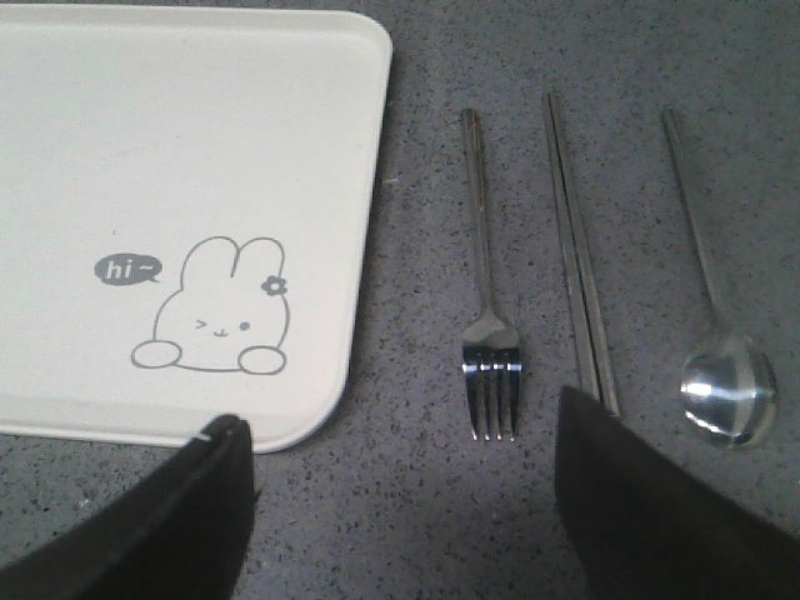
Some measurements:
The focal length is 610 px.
**Question:** For the spoon handle at (688,174), what's the left/right correction for the gripper? Roughly is fine.
**Answer:** right: 6 in

**Question:** Does the hand's line of travel pass the fork at a distance of 1.1 in or less? Yes or no?
**Answer:** no

**Question:** Would you say the white plate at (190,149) is less than 4 in from the gripper's fingertips? Yes or no?
**Answer:** no

**Question:** How far ahead of your fingertips is the spoon handle at (688,174), counting only the way the gripper faces? Roughly is fine.
**Answer:** 8 in

